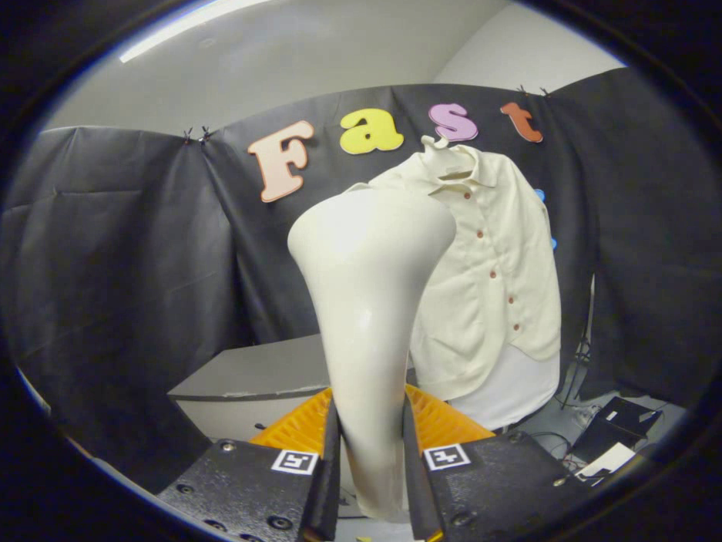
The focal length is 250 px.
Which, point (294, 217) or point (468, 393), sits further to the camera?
point (294, 217)

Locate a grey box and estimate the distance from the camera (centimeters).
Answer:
(251, 379), 41.1 centimeters

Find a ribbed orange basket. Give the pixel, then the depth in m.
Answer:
(443,420), 0.087 m

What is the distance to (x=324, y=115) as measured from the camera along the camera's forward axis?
77.9 centimetres

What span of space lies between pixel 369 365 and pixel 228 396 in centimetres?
39.4

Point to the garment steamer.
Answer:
(366, 301)

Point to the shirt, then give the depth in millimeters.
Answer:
[488,271], 473 millimeters

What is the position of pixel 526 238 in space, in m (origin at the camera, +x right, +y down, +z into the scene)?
(0.371, -0.088, 0.477)

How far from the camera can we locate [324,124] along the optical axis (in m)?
0.78

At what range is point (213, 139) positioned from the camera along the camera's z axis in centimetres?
77.0

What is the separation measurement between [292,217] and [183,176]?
0.47 m

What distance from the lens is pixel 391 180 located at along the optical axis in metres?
0.51

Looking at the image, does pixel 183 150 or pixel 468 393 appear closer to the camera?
pixel 468 393

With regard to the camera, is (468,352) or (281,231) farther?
(281,231)

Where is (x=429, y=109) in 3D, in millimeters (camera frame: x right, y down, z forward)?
(265, -750, 790)

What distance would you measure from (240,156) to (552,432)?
212.5 cm

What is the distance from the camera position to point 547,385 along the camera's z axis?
1.521 feet

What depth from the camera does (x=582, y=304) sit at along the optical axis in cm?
79.2

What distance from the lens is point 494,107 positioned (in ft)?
2.55

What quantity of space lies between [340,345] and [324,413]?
0.133 feet

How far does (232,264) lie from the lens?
0.77m
